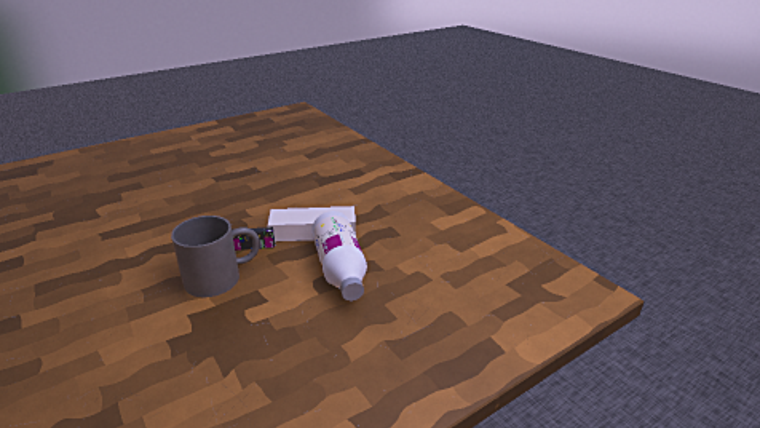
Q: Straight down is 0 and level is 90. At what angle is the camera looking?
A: 59°.
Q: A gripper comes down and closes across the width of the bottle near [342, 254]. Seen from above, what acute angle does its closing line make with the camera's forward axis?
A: 75°.
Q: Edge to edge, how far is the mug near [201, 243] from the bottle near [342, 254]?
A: 3.3 in.
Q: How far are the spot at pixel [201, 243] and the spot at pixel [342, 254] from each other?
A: 8.7 in.
